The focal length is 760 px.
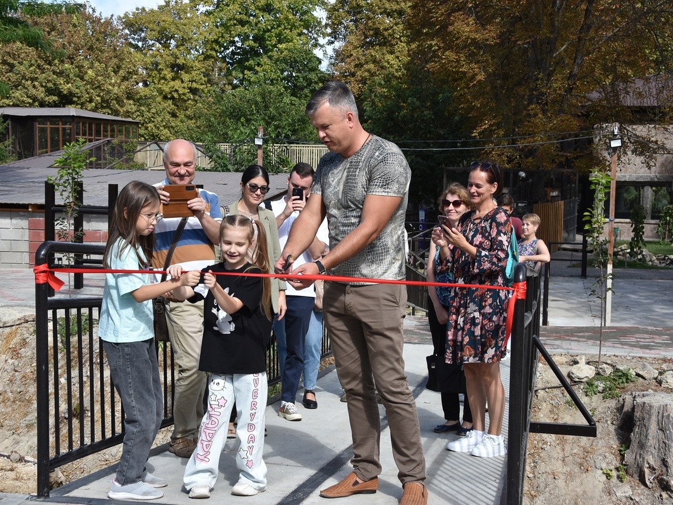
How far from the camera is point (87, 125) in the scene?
3419 cm

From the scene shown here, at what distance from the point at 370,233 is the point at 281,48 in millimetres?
44764

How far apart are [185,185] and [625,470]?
5.75m

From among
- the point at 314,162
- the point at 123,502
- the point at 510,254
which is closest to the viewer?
the point at 123,502

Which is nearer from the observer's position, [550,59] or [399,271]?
[399,271]

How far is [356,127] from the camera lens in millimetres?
3835

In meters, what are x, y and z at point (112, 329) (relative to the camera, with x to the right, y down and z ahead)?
(-1.15, 0.40, 3.89)

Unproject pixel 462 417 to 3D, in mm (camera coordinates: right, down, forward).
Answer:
(948, 1244, 5683)

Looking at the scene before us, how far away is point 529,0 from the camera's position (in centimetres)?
2194

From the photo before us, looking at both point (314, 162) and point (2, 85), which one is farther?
point (314, 162)

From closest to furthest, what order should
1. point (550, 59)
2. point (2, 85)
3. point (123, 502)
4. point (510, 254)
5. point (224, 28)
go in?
1. point (123, 502)
2. point (510, 254)
3. point (2, 85)
4. point (550, 59)
5. point (224, 28)

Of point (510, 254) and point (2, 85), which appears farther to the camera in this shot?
point (2, 85)

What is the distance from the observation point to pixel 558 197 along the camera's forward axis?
2982 centimetres

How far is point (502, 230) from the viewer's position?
15.2ft

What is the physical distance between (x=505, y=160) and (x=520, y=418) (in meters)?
21.2

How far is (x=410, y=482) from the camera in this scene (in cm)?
382

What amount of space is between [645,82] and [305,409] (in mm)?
20369

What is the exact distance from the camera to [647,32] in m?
21.1

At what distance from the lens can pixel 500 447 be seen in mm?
4878

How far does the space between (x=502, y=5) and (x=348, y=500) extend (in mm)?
21397

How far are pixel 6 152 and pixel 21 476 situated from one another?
29.2m

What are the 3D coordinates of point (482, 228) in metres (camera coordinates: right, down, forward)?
(0.91, -0.15, 4.72)

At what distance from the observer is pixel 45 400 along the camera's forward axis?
13.0 ft
